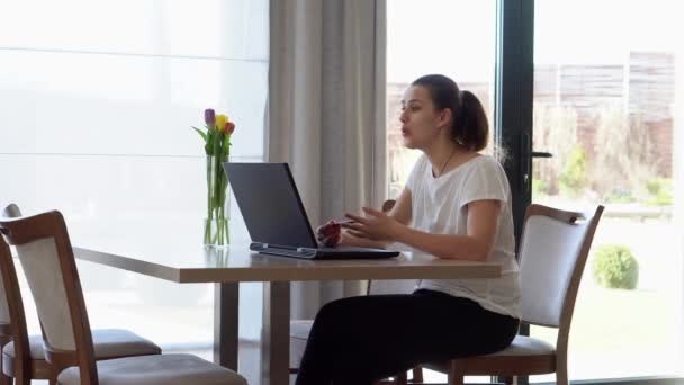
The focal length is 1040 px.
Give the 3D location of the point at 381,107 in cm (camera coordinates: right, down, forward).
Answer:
(15, -32, 394)

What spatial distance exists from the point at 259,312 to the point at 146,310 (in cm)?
41

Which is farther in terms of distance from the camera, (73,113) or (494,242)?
(73,113)

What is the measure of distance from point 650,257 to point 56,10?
278 centimetres

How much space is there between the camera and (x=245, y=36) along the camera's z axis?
12.4 ft

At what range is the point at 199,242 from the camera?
3.77 meters

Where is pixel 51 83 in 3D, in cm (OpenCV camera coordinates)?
(-101, -38, 359)

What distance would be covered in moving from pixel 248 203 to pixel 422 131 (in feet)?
1.87

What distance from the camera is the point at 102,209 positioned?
3.67m

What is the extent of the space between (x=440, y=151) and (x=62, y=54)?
147 centimetres

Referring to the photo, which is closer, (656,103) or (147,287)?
(147,287)

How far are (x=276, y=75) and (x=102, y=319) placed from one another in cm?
108

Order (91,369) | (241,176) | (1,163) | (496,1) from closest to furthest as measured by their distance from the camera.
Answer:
(91,369) < (241,176) < (1,163) < (496,1)

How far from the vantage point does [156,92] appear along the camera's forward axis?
146 inches

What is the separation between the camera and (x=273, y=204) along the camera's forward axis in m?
2.46

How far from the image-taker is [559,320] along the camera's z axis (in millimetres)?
2945

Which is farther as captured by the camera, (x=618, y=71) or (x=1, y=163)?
(x=618, y=71)

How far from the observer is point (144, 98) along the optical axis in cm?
370

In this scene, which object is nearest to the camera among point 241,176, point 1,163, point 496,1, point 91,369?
point 91,369

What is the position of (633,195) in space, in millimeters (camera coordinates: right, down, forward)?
(1296, 12, 4613)

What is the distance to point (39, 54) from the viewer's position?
357cm

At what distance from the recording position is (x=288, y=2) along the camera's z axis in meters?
3.83
